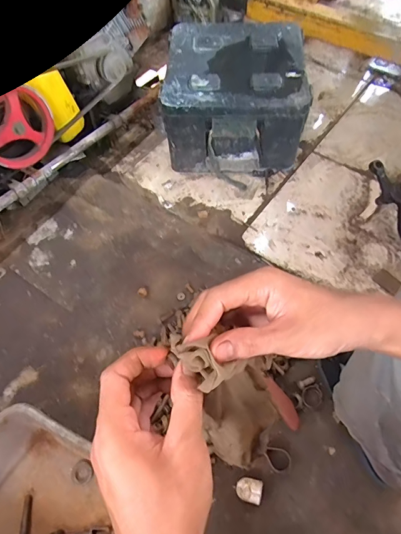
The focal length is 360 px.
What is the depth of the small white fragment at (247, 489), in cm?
64.1
